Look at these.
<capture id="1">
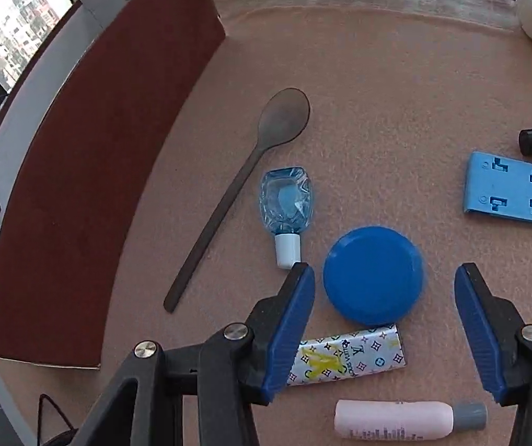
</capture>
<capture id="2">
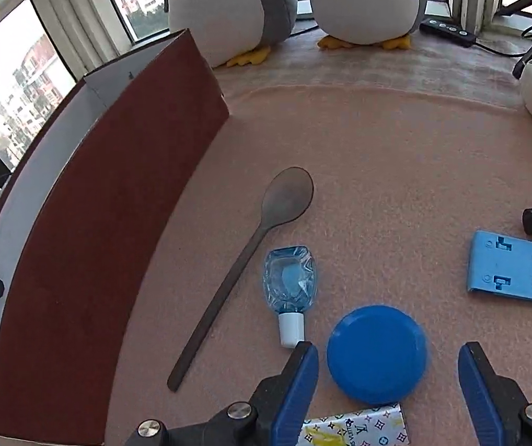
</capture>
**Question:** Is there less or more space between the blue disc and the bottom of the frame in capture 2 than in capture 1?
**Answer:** less

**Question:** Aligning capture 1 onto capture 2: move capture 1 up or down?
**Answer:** down

